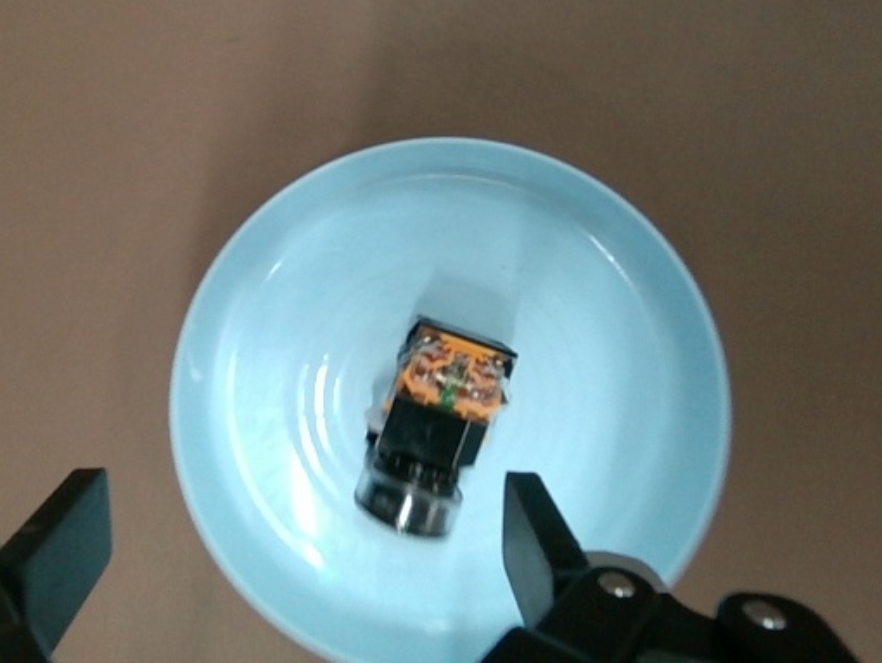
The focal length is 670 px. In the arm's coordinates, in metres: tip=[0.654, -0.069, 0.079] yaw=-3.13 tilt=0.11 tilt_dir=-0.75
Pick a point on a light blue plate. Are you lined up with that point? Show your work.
Light blue plate: at (488, 238)
Spot straight below the gripper: (337, 428)
Offset right in the image ≈ 0.054 m
Offset up in the image ≈ 0.066 m
Image right, in the arm's axes = (cos(yaw), sin(yaw)) = (cos(-3.13), sin(-3.13)) = (-1.000, -0.012)
Image up, in the arm's axes = (-sin(yaw), cos(yaw)) = (0.012, -1.000)
Move = offset right * image right + offset up * image up = 0.054 * (-1.000, -0.012) + 0.066 * (0.012, -1.000) = (-0.053, -0.067) m
Goal = tip + move = (0.654, -0.069) + (-0.053, -0.067) = (0.601, -0.136) m
Length of the move = sqrt((-0.053)^2 + (-0.067)^2) = 0.085 m
Lined up (within 0.02 m)? 0.085 >= 0.02, so no
